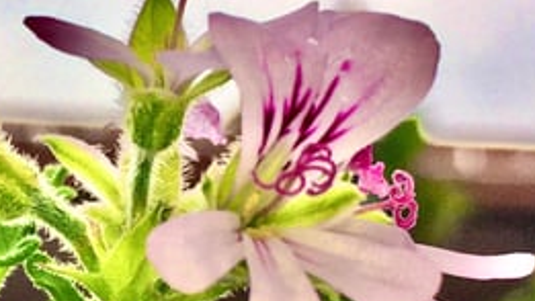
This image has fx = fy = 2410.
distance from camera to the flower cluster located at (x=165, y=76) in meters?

0.212 m

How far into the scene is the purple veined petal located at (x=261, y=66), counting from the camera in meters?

0.205 m

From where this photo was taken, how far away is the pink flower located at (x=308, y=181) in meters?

0.217 m

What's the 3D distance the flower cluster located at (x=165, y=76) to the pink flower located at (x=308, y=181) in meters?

0.017 m

